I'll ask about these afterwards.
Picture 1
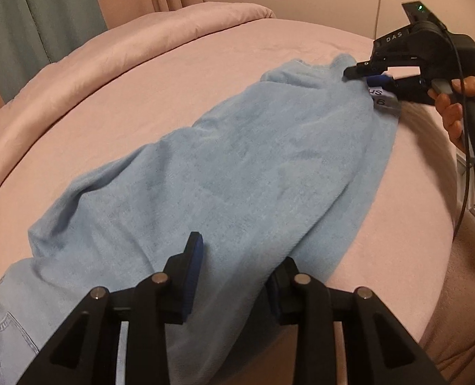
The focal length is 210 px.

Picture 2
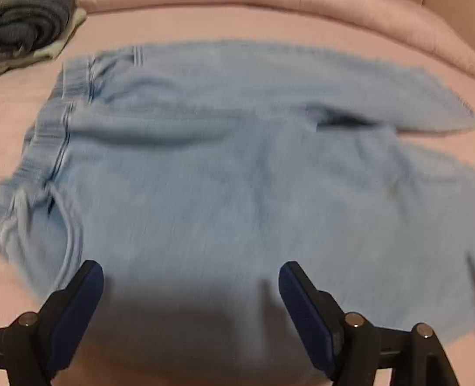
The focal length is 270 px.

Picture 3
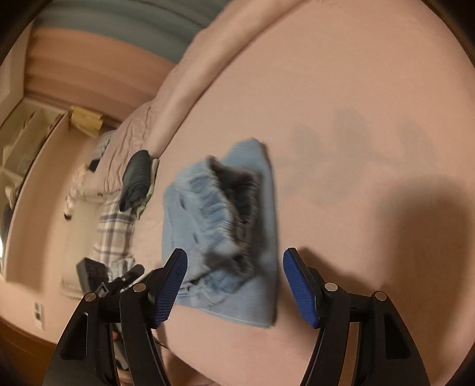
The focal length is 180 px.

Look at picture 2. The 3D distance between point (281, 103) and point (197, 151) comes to 102 millimeters.
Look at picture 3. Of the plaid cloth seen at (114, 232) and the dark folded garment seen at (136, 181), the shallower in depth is the dark folded garment.
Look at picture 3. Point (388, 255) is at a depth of 76 millimeters.
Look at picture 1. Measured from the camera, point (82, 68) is 346 millimeters away.
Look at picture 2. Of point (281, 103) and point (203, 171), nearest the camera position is point (203, 171).
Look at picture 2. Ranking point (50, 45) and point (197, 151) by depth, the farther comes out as point (50, 45).
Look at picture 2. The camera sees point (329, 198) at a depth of 176 millimeters.
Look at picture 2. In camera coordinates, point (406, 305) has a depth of 141 millimeters.
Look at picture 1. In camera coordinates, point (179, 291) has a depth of 72 millimeters.
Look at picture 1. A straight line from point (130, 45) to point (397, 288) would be 652 millimeters long.
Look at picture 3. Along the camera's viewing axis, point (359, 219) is 99 millimeters out.
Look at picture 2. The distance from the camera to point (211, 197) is 159 millimeters.
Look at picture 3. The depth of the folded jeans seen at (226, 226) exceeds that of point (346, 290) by 43 millimeters.
